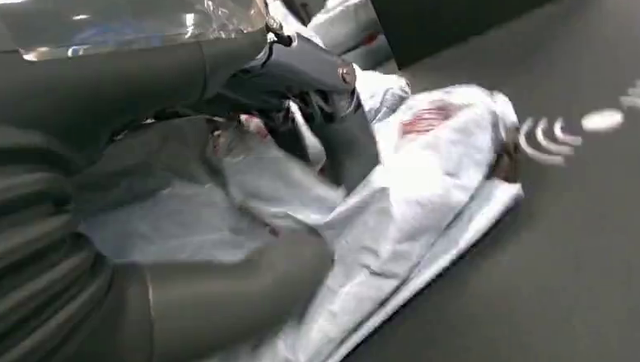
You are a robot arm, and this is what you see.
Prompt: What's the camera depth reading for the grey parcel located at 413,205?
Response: 98 mm

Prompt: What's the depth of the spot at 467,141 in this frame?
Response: 108 mm

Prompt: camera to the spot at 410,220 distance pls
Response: 97 mm

